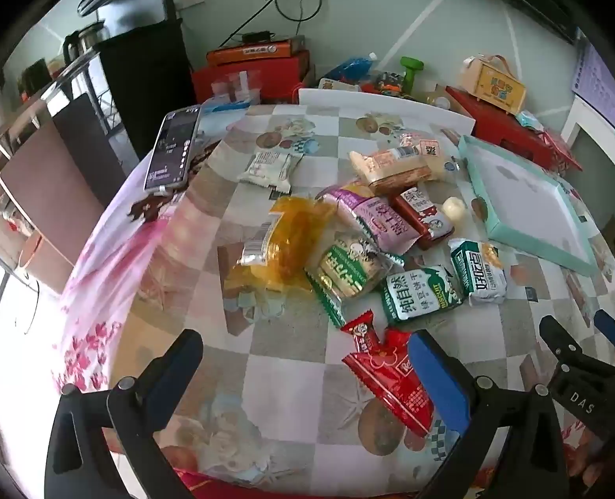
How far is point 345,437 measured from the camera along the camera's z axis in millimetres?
138

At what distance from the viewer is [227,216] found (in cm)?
25.6

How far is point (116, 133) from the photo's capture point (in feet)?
4.783

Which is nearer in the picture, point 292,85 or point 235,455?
point 235,455

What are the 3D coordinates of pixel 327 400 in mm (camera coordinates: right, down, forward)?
(15, 113, 157)

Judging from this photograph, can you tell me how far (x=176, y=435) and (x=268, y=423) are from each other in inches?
3.19

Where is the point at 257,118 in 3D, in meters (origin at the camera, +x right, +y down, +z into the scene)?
(-0.091, -0.244, 0.393)

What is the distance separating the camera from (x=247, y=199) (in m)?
0.275

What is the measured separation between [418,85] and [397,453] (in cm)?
88.5

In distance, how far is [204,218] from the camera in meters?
0.240

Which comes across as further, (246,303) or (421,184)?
(421,184)

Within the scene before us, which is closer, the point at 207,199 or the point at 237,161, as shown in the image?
the point at 207,199

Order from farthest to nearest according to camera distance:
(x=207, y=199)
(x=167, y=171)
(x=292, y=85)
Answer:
(x=292, y=85) > (x=167, y=171) > (x=207, y=199)

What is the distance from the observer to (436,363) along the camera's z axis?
0.075 m

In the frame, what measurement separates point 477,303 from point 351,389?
5.65 inches

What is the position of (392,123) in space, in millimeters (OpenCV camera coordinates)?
(157, -237, 387)

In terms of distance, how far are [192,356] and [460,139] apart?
1.579 feet

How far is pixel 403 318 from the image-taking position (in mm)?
173

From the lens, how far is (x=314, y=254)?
0.212 m

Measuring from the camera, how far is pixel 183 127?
31.6cm

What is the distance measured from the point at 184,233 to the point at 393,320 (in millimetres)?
207

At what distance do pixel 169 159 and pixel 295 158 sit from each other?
19.0 centimetres

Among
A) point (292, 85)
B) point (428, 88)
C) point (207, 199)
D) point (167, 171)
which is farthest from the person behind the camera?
point (428, 88)
